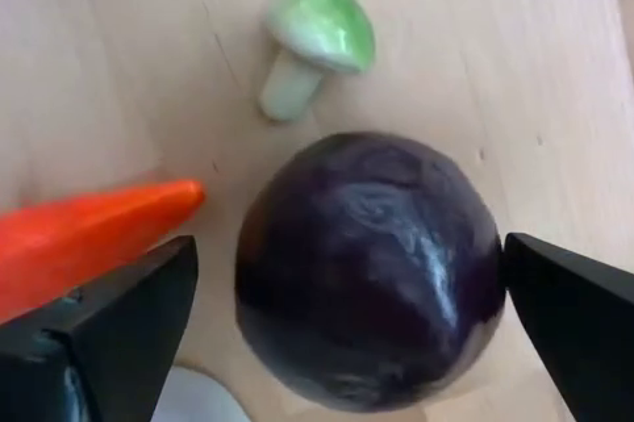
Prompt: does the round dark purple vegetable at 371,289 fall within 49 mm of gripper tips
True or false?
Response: True

